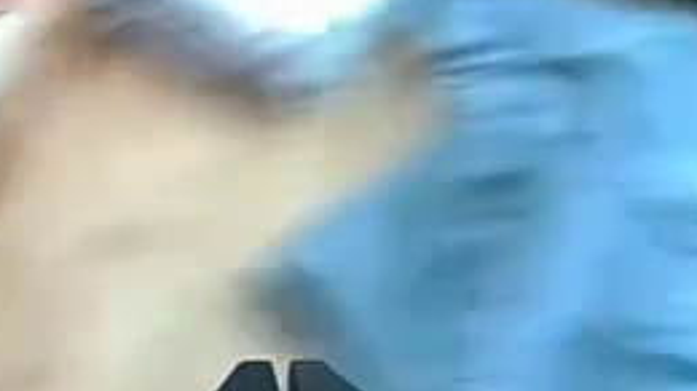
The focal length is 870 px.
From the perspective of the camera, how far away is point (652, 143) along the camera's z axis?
0.47 meters

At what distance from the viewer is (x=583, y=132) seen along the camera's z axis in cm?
47.4

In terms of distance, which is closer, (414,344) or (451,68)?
(414,344)

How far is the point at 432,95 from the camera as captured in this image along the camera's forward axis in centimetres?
48.2

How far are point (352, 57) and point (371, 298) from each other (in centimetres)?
17.4

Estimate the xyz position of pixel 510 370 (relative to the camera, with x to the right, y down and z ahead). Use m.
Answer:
(0.061, 0.068, 0.345)

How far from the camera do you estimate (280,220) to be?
392 millimetres

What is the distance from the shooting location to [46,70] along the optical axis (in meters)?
0.44

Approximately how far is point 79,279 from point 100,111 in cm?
11.2

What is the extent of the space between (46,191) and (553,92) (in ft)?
0.90

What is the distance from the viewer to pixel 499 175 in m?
0.44

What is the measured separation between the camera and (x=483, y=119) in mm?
472

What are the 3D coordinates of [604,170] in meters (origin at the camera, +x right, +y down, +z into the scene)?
(0.122, -0.012, 0.453)

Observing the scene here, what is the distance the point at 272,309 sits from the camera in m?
0.35

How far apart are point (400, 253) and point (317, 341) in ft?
0.20

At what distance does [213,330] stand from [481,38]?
0.27 metres

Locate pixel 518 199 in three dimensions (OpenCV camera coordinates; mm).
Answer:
(78, 3, 428)

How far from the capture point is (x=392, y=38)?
515 mm
